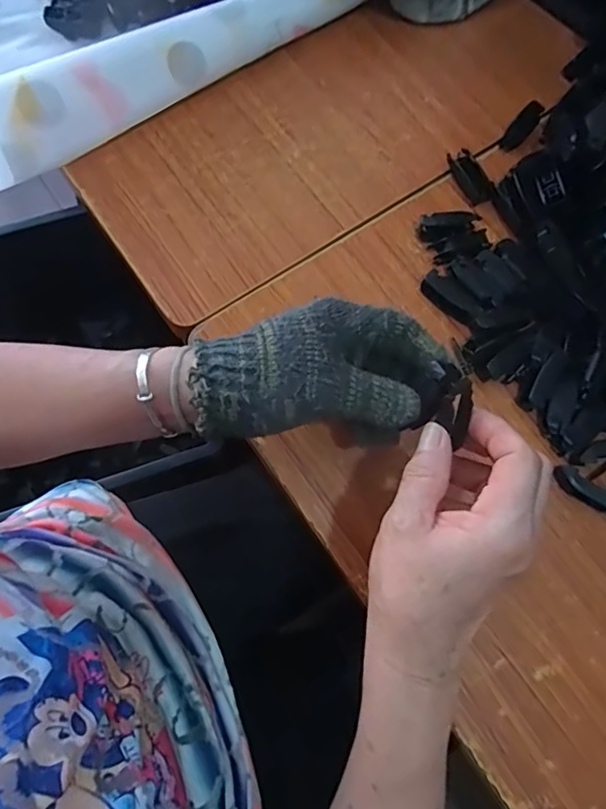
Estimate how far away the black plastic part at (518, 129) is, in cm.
45.6
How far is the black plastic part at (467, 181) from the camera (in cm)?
43.8
